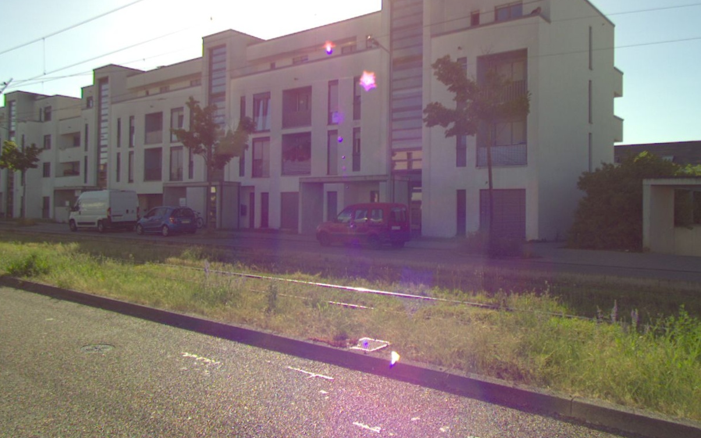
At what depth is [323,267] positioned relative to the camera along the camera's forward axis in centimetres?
1459

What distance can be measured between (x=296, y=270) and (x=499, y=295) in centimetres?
552

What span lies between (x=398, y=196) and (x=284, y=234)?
730 centimetres

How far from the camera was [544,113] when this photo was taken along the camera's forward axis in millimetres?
26030

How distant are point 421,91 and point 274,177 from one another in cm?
1138

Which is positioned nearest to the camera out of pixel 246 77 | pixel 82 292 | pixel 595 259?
pixel 82 292

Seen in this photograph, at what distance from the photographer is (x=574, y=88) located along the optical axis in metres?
29.3

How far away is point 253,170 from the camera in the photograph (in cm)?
3751

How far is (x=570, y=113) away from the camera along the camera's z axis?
28.8m

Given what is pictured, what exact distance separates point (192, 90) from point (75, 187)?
21129mm

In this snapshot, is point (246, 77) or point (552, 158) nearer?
point (552, 158)

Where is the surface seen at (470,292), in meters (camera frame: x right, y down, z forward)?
(2.11, 1.25, 10.27)

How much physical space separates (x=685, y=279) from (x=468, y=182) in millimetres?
15080

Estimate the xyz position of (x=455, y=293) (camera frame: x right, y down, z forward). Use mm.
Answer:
(1814, 1239, 10096)

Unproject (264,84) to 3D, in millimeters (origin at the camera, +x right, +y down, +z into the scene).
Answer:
(-5471, -8334, 36565)

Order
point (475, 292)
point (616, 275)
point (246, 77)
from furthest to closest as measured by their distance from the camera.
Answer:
point (246, 77)
point (616, 275)
point (475, 292)

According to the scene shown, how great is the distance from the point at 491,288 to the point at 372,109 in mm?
21833

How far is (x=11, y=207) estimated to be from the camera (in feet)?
213

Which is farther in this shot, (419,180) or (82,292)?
(419,180)

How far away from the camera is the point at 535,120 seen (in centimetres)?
2556

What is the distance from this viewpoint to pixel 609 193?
23.1 m

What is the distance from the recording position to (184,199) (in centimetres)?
3924

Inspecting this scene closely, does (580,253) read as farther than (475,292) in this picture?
Yes
